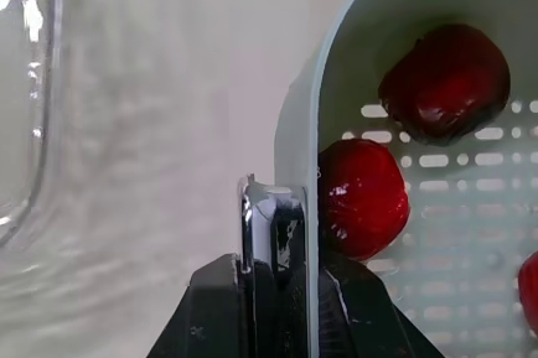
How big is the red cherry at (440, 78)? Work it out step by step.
True span ≈ 2.5 cm
Endpoints: (411, 49), (485, 123)
Span in pixels = √((485 - 411)² + (123 - 49)²) = 105 px
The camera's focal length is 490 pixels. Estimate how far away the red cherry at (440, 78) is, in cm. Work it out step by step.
Distance = focal length × true span / span in pixels = 490 × 2.5 / 105 = 11.7 cm
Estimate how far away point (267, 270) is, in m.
0.078
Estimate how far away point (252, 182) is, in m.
0.081
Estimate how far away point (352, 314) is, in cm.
6.9
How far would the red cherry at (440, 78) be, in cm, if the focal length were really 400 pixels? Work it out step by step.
Distance = focal length × true span / span in pixels = 400 × 2.5 / 105 = 9.5 cm
